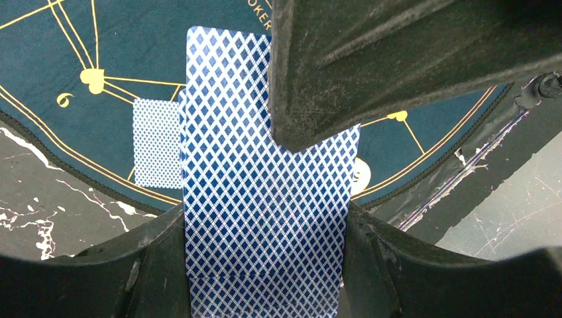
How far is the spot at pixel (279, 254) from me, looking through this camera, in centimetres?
11.2 cm

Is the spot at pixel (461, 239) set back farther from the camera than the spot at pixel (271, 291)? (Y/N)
Y

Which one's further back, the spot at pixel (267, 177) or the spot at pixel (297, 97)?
The spot at pixel (267, 177)

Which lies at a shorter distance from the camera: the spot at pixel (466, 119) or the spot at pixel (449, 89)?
The spot at pixel (449, 89)

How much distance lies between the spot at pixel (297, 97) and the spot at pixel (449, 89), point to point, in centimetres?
3.5 cm

